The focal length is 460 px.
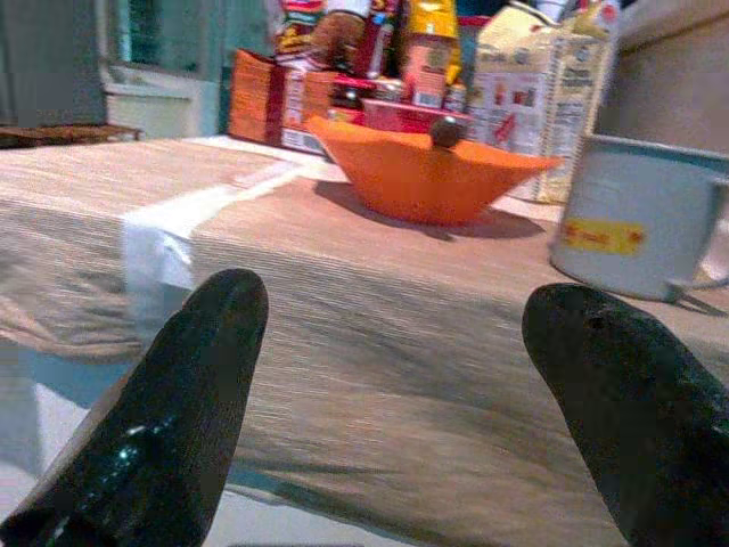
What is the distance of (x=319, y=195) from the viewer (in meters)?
0.380

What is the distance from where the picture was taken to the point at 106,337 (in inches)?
11.08

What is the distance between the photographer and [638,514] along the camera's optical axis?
2.72 inches

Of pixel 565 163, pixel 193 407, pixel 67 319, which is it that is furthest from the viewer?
pixel 565 163

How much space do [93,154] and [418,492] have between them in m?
0.381

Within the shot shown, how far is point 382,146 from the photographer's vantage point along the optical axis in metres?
0.286

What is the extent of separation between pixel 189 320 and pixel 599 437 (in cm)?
7.1

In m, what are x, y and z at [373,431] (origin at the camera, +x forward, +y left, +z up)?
(0.261, -0.003, -0.092)

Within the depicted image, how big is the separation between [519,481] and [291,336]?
6.04 inches

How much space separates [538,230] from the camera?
38.1cm

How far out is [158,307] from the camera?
0.892ft

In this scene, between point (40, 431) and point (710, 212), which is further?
point (40, 431)

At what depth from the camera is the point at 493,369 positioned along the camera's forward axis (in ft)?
0.775

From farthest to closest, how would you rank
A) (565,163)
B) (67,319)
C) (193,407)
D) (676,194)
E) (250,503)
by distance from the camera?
(565,163) → (250,503) → (67,319) → (676,194) → (193,407)

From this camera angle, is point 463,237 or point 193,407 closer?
point 193,407

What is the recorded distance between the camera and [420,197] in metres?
0.318

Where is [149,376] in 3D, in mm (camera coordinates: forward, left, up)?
(62, 30, -14)

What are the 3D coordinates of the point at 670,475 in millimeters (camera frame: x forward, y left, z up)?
(62, -41, -28)

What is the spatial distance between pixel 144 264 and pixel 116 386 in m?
0.219

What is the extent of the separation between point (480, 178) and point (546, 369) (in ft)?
0.722

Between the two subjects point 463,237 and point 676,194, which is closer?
point 676,194

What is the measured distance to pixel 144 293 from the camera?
0.876 feet

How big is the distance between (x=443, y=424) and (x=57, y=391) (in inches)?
11.18
